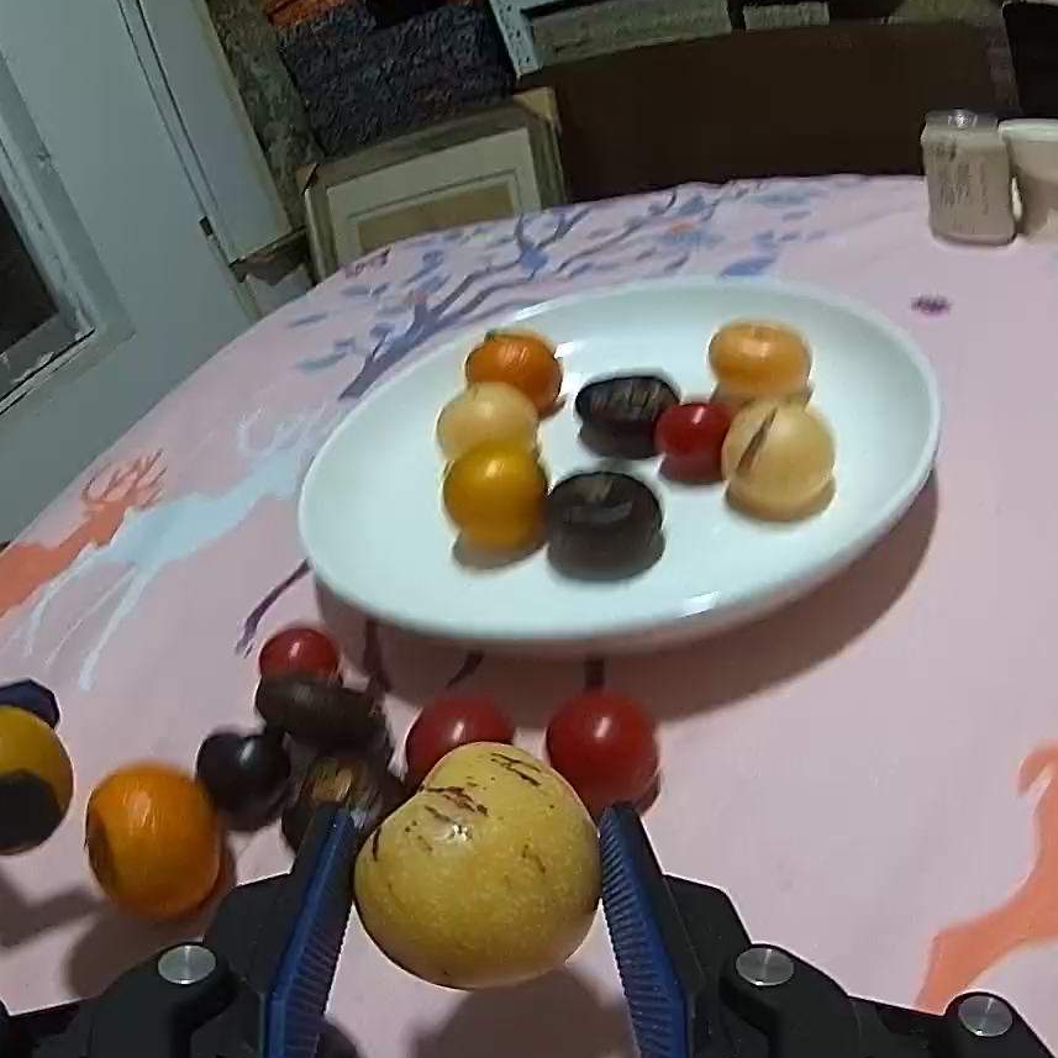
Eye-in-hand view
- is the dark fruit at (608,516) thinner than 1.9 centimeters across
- No.
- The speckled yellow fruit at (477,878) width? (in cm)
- 3.8 centimeters, roughly.
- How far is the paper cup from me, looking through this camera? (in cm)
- 32.1 centimeters, roughly.
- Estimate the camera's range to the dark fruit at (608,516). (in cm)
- Close to 24.0 centimeters.
